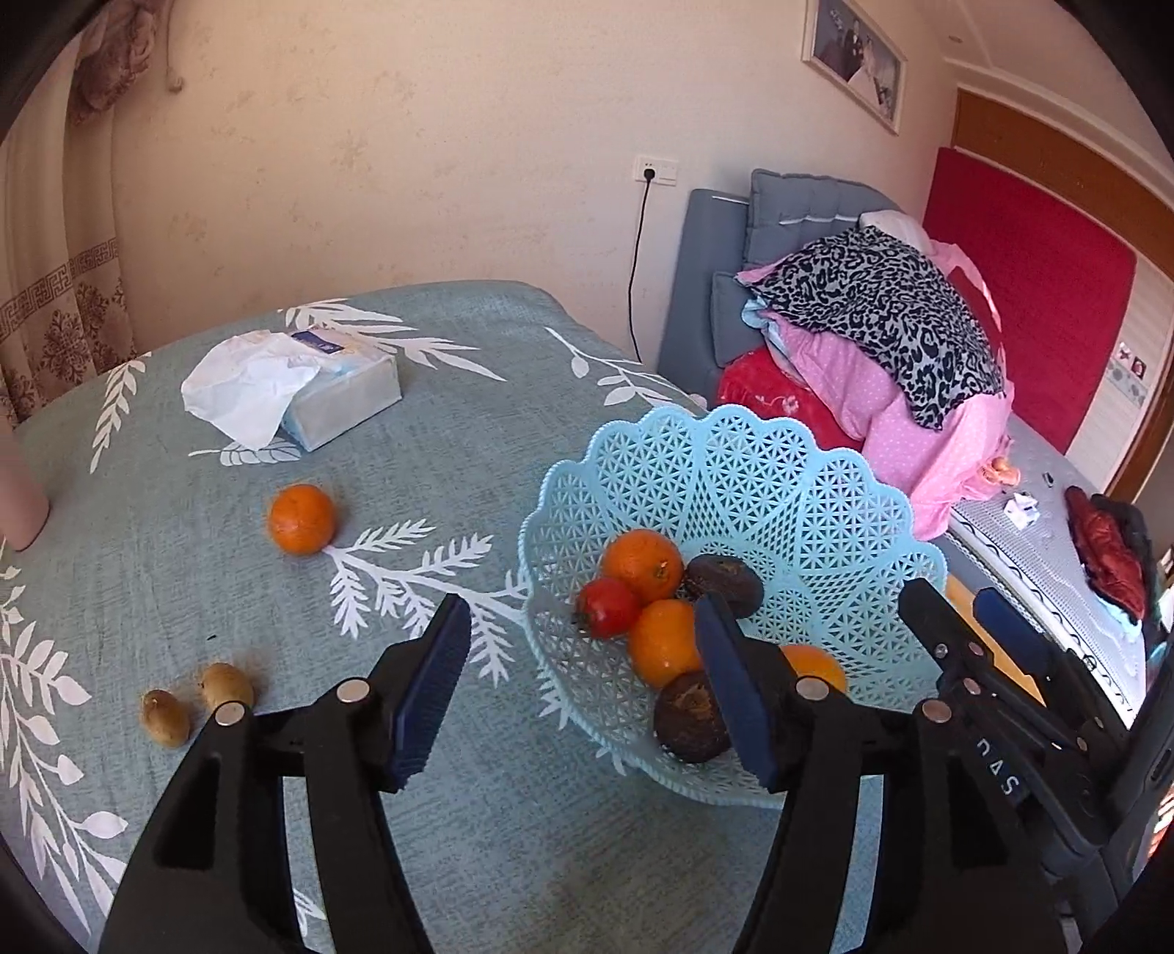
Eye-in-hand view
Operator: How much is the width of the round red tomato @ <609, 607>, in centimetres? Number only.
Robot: 2.6
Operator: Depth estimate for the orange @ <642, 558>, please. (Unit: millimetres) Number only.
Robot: 206
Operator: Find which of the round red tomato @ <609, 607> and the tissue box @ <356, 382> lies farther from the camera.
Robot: tissue box
